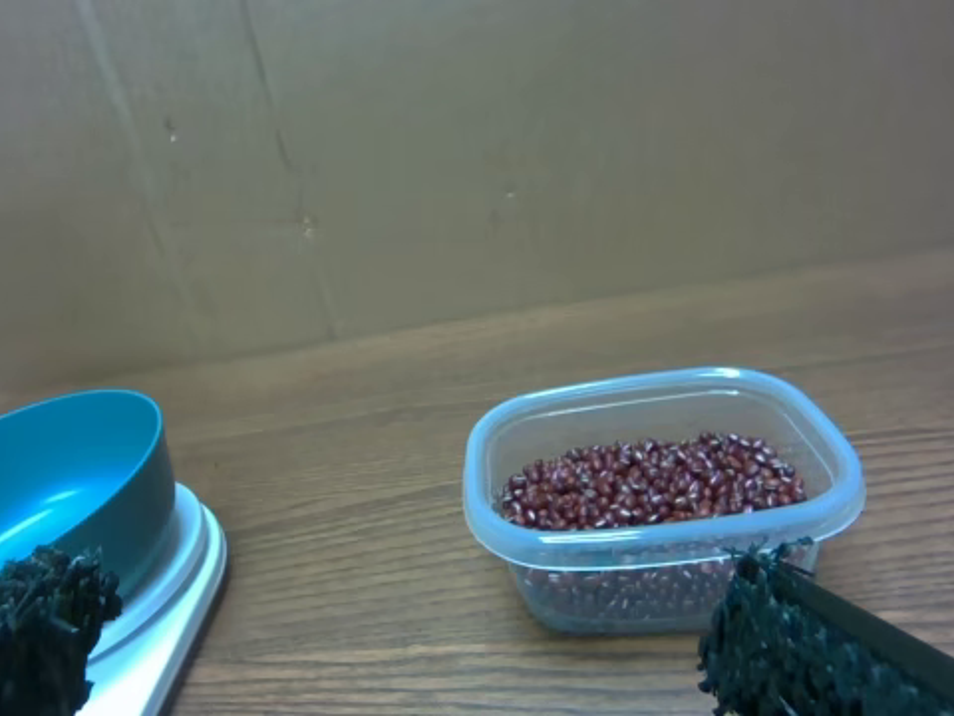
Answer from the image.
<question>Pushing the scale at (140,655) leftward: does that bring it nearer the image centre?</question>
<answer>no</answer>
<question>Which thirds line could the scale at (140,655) reach without crossing the centre of the frame: left or right?</question>
<answer>left</answer>
